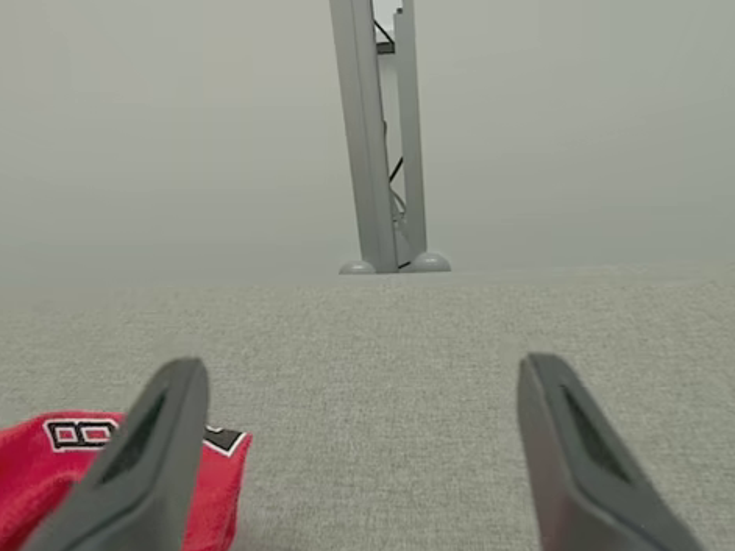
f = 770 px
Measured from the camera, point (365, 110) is 28 in away.
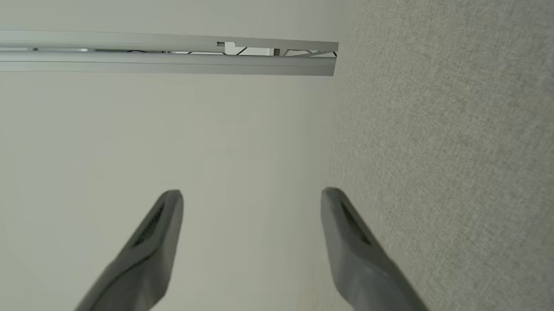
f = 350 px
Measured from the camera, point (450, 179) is 8 in away.
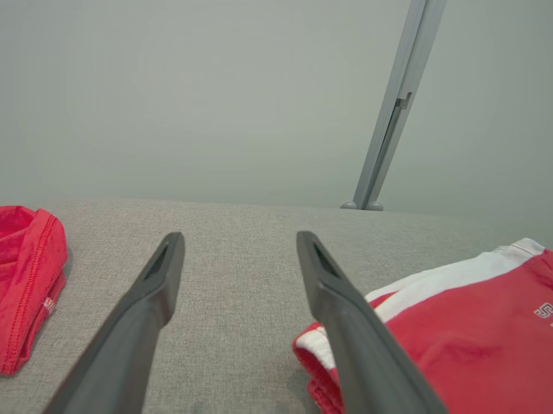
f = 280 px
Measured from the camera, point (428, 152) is 28 in away.
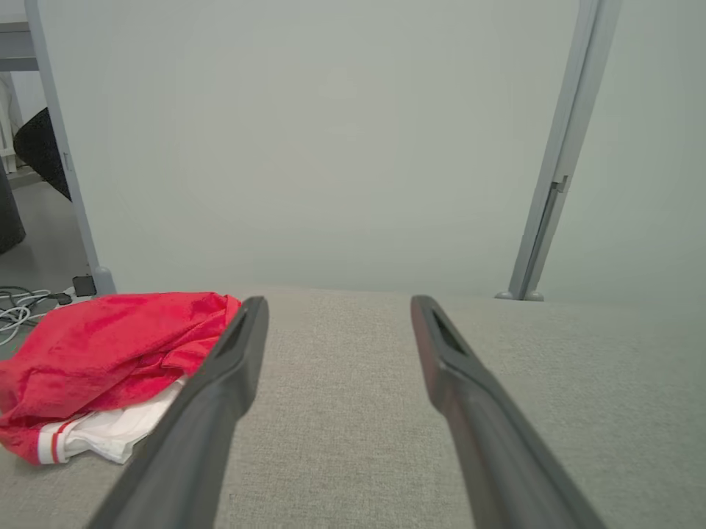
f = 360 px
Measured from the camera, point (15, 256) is 58 in away.
